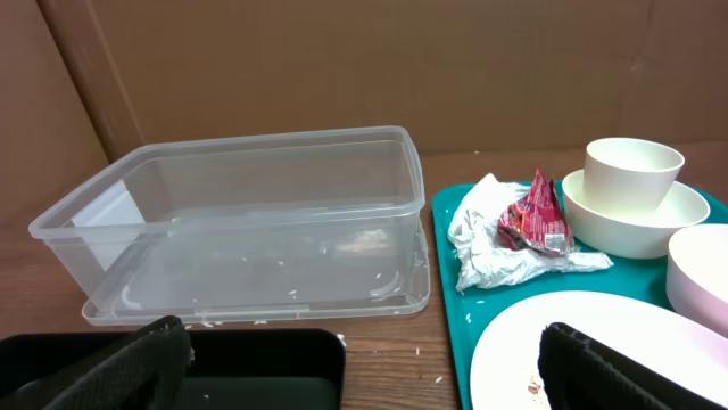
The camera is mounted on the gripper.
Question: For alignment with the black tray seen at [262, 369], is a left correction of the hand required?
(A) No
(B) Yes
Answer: B

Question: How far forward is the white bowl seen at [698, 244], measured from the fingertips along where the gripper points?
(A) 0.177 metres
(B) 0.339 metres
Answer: A

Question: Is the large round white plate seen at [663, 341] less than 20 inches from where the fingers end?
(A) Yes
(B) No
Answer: A

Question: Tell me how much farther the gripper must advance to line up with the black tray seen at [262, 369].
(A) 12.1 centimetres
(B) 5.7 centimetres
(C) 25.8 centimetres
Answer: A

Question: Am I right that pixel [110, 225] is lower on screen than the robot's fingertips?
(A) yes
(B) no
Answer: B

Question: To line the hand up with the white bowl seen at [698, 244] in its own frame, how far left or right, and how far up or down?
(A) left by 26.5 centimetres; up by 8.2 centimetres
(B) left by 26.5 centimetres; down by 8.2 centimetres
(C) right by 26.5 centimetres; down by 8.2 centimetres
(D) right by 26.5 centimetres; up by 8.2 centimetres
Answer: C

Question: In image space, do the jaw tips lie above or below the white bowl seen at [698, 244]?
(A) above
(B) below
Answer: B

